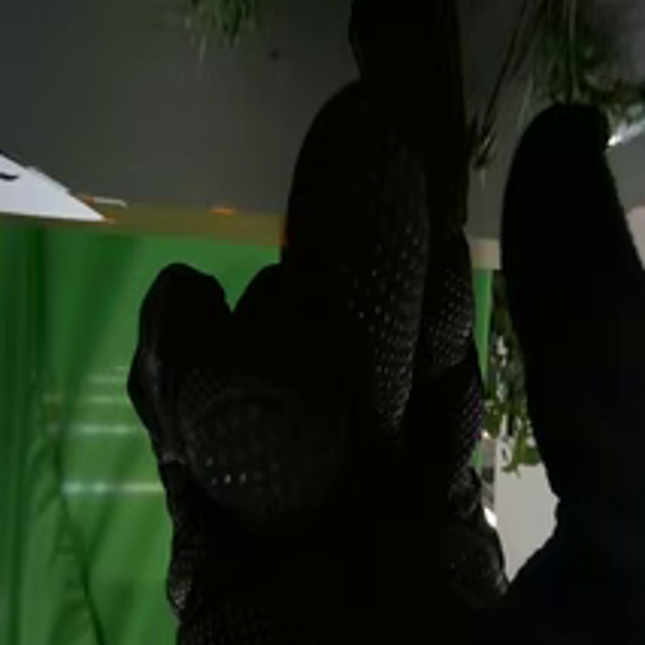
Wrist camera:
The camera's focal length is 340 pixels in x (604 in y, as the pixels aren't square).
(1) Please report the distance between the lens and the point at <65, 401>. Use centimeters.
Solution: 116.9 cm.
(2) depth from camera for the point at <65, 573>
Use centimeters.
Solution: 117.3 cm.
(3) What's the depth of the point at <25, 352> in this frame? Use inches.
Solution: 44.8 in.
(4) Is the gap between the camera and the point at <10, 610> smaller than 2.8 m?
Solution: Yes.
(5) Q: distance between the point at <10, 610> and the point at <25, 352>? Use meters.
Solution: 0.471 m.
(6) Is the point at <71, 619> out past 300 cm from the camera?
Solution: No.
